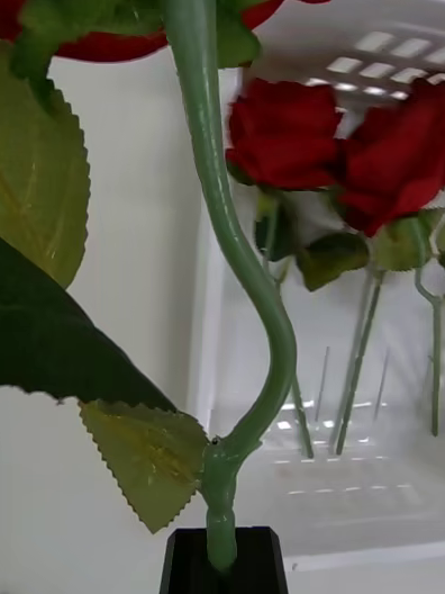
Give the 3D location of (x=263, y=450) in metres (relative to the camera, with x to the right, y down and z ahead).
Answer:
(0.037, 0.139, 0.394)

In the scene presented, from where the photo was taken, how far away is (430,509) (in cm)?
35.5

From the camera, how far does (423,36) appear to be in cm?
26.9

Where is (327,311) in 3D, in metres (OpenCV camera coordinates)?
(0.089, 0.012, 0.377)

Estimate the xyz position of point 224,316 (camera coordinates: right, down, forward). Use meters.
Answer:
(0.001, 0.016, 0.361)

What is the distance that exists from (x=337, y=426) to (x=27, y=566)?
313mm

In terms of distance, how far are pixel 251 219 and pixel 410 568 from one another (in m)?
0.436

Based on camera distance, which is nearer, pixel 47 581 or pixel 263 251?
pixel 263 251

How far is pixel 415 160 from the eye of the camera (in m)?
0.271

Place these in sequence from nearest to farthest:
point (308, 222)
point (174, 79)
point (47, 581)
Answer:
point (174, 79), point (308, 222), point (47, 581)

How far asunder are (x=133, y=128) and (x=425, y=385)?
34.1 cm

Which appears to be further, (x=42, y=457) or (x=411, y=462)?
(x=411, y=462)

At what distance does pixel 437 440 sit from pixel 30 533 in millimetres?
390

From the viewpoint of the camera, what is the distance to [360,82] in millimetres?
331

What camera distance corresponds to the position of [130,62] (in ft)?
1.022

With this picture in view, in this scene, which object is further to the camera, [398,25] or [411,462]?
[411,462]

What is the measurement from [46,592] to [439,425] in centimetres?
40.8

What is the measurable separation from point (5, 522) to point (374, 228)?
0.384 meters

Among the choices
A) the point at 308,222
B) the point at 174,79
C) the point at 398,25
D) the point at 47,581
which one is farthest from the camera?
the point at 47,581

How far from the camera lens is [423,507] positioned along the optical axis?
0.356 meters

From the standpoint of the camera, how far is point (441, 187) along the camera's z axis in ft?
0.906

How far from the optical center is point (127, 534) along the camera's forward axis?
0.398 m

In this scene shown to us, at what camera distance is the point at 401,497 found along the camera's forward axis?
36.5 centimetres
